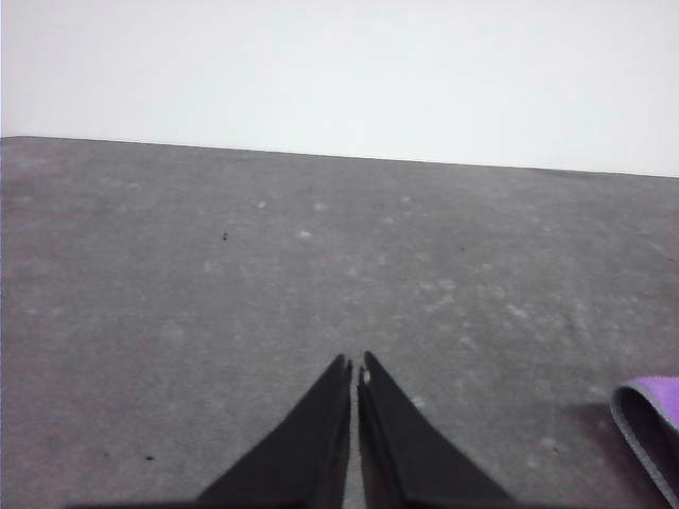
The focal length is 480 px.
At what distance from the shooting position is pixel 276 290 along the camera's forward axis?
0.394 m

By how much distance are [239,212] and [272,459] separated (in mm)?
460

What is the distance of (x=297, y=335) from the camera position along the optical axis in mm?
345

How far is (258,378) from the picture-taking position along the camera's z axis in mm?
305

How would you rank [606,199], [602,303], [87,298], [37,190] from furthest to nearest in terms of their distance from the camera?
1. [606,199]
2. [37,190]
3. [602,303]
4. [87,298]

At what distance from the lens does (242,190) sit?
0.576 meters

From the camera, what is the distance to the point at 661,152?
75.8cm

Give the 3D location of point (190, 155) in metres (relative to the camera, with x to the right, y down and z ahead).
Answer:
(-0.226, -0.137, 0.672)

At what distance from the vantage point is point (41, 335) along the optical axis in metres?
0.320

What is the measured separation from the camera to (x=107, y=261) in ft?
1.338

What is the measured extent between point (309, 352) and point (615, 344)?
23.6 centimetres

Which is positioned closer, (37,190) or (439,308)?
(439,308)

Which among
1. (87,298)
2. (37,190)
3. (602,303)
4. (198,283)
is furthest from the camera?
(37,190)

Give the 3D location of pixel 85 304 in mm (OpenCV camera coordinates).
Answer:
(-195, 38, 354)

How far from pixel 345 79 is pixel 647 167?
500 millimetres

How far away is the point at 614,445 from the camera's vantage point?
284 mm

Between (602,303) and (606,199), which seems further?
(606,199)

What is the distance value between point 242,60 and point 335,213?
271 mm

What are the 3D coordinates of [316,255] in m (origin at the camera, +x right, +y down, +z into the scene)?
(-0.034, 0.001, 0.452)

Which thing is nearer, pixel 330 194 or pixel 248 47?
pixel 330 194

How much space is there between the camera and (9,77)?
0.635 meters

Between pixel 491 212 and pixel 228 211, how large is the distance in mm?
310

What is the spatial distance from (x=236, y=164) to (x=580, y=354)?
1.581 ft
